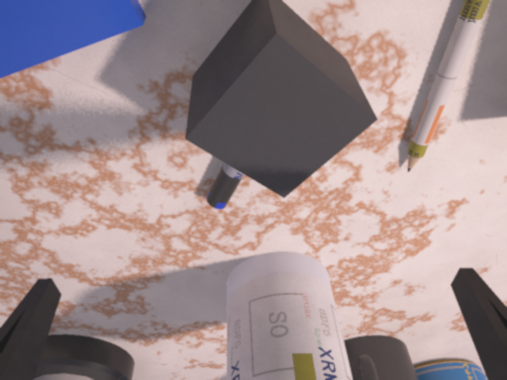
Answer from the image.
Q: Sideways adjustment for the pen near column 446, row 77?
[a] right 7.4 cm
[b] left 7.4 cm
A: a
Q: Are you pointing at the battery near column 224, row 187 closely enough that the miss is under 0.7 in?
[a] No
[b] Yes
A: a
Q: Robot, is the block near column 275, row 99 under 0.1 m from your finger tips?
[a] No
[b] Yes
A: b
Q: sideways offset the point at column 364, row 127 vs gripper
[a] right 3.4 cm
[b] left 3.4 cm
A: a
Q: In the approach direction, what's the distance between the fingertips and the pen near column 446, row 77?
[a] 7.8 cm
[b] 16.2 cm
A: a
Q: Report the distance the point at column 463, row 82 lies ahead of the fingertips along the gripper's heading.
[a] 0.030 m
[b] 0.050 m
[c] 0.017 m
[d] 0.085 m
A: d
